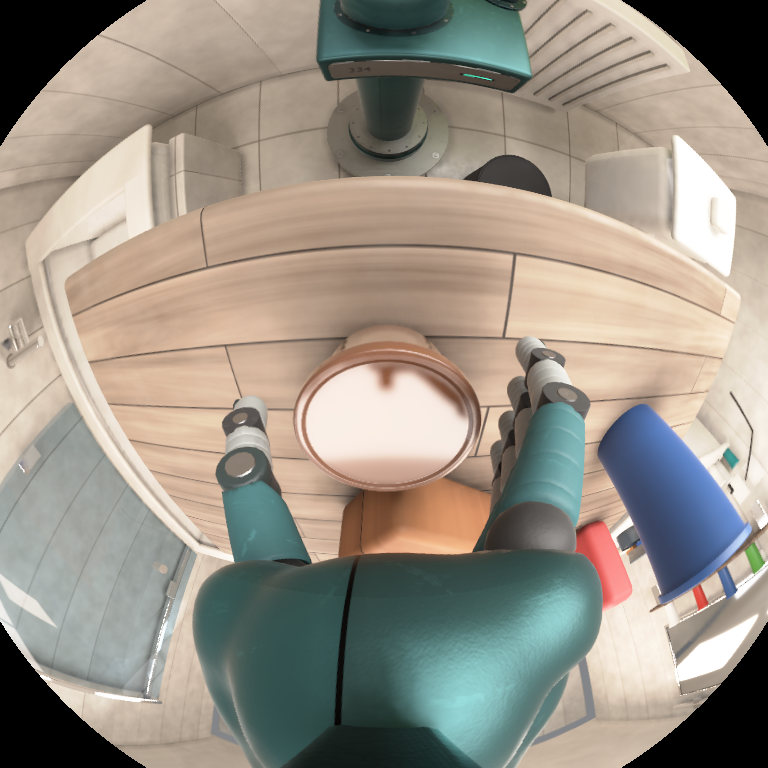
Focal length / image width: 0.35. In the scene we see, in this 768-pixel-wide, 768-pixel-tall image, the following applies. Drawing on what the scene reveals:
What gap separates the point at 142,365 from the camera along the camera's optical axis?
18.7 cm

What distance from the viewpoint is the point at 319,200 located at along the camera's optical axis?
0.426ft

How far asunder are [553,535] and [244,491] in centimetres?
9.0

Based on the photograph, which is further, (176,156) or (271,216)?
(176,156)

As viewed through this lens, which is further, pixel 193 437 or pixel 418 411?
pixel 193 437

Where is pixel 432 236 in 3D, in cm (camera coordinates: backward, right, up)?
(-14.2, 2.9, 8.7)

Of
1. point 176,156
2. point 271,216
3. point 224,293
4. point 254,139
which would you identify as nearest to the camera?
point 271,216

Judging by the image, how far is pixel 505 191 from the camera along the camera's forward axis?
4.91 inches

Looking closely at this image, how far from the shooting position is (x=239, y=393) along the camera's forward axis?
203 mm

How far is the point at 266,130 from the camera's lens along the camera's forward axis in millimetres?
719

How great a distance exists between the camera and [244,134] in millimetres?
714

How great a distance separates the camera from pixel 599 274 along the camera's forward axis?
14.6 centimetres

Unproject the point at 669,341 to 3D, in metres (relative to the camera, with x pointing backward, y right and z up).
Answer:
(-0.169, 0.299, 0.044)

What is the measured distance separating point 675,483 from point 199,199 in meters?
1.23

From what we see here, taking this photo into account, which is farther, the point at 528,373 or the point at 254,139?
the point at 254,139

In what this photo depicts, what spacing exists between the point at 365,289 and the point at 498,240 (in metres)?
0.09

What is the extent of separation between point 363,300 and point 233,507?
0.14 metres

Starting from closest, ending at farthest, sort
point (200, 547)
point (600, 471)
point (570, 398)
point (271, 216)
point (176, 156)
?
point (570, 398) < point (271, 216) < point (600, 471) < point (176, 156) < point (200, 547)

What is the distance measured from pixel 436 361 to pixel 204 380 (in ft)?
0.63

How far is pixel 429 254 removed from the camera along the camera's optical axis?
148 millimetres

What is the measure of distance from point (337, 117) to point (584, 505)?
1.38 meters

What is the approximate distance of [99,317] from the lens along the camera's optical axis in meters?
0.16

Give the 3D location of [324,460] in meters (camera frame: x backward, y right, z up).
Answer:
(-0.159, -0.036, -0.047)
